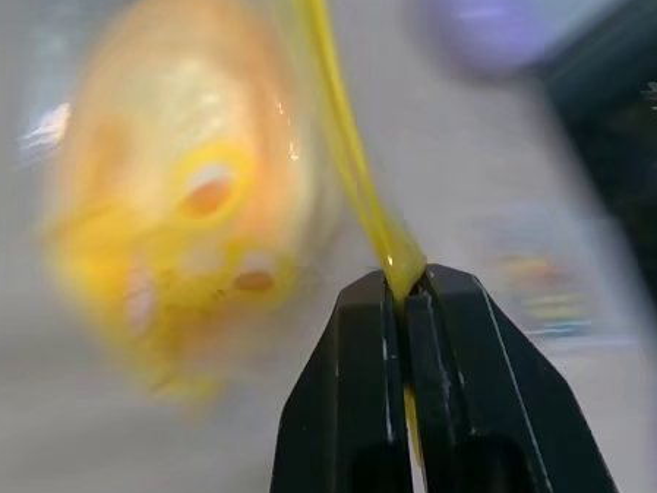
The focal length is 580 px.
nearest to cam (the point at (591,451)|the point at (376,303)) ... point at (591,451)
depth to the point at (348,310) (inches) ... 3
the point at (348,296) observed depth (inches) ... 3
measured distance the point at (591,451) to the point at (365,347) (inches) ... 1
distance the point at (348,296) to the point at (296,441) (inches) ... 1
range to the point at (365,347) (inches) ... 3
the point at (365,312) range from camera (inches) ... 3
